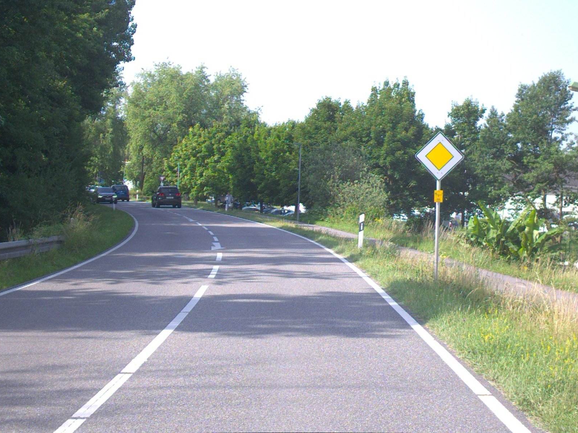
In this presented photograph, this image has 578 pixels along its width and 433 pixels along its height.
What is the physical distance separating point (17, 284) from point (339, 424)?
44.8 ft

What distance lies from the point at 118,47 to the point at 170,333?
5951 cm

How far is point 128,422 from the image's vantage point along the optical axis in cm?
875

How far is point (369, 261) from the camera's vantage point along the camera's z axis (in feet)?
95.8

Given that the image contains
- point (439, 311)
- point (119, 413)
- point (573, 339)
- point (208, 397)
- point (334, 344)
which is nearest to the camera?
point (119, 413)

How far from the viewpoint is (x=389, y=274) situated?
2467cm

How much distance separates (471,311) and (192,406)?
8.07 m

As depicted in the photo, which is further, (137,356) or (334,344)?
(334,344)

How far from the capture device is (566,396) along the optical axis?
895cm

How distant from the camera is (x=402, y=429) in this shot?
8.69 meters

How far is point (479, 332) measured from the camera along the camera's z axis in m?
14.1

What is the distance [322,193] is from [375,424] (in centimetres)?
6647

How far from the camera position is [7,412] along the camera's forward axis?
30.0 feet

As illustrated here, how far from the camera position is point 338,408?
9424mm

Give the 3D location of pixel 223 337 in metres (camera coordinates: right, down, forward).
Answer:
(-0.76, 1.38, 14.24)

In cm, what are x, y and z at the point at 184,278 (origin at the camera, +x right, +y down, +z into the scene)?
(-207, 122, 2453)

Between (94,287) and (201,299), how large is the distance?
3.14 metres

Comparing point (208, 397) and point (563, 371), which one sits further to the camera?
point (563, 371)

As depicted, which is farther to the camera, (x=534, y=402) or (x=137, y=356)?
(x=137, y=356)

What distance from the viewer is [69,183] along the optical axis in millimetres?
42956

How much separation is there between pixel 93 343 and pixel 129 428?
5.03 m

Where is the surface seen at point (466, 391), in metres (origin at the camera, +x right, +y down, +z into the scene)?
(1.49, 1.46, 10.41)

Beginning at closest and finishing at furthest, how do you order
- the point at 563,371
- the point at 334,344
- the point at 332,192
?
the point at 563,371 → the point at 334,344 → the point at 332,192
